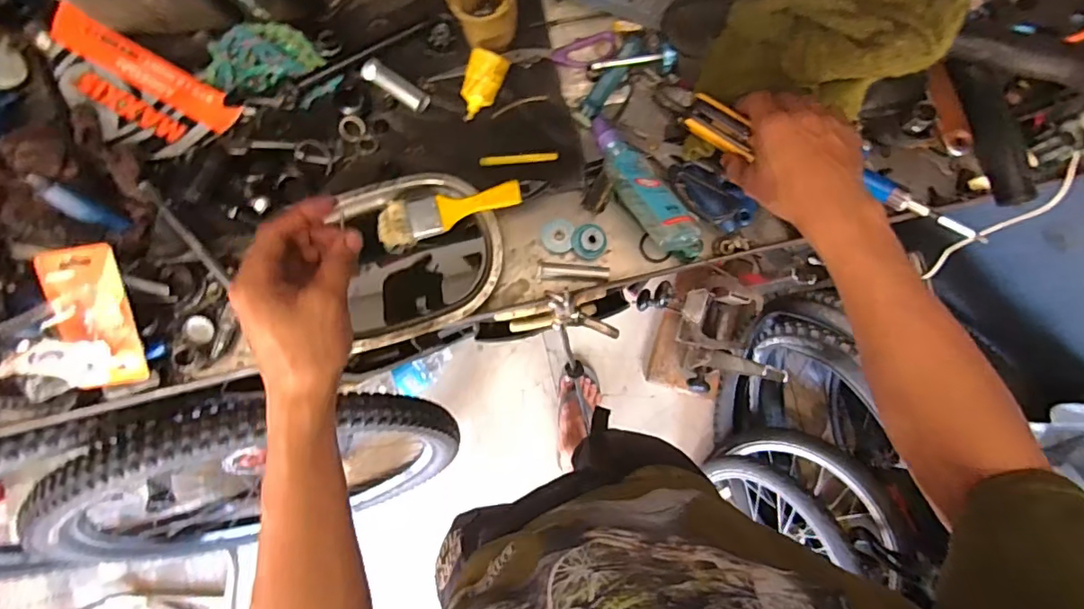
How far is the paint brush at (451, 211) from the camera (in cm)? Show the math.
Edges: (378, 236), (518, 182)
Actual size parallel to the image plane ≈ 15.0 cm
Size in pixels = sqrt((518 - 378)^2 + (236 - 182)^2) = 150 px
Focal length ≈ 530 px
Depth = focal length * actual size / size in pixels = 530 * 15.0 / 150 = 53.0 cm
